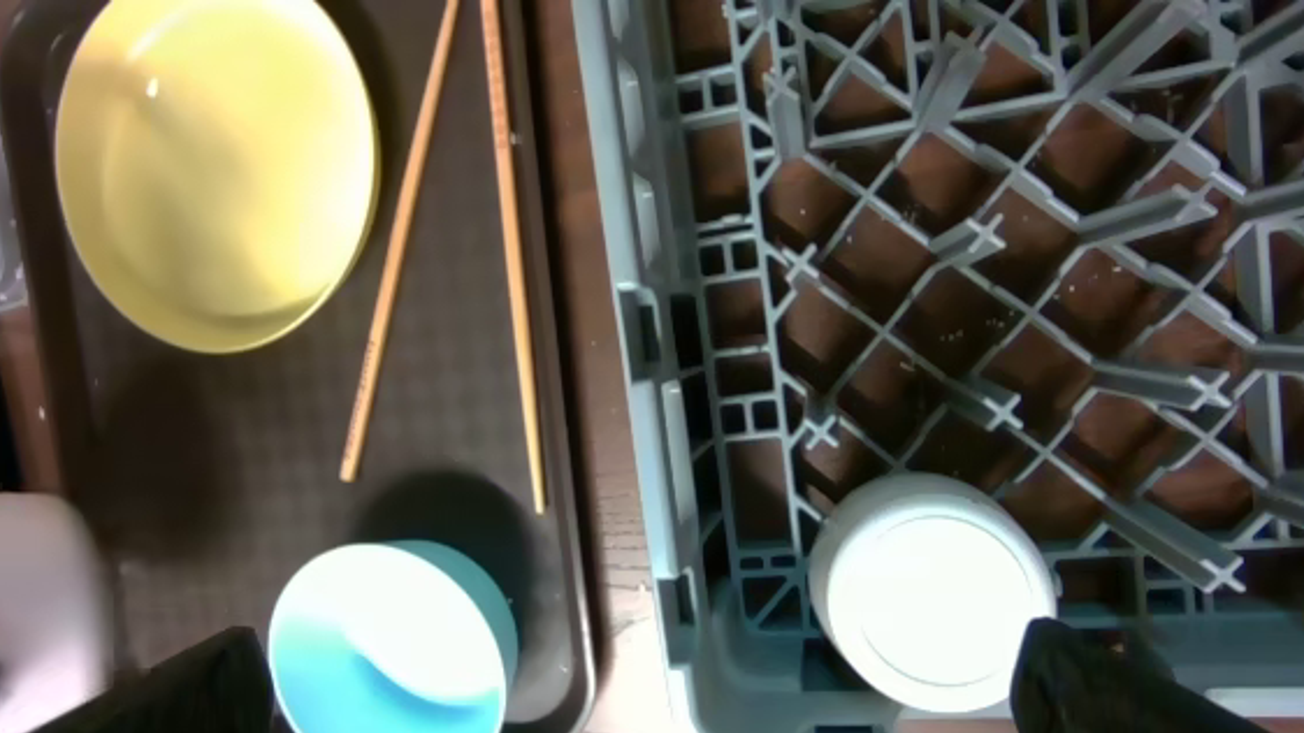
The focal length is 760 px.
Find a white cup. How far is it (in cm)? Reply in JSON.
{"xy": [929, 590], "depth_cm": 19.8}
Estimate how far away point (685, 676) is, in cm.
24.9
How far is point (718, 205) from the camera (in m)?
0.32
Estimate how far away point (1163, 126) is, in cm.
26.2
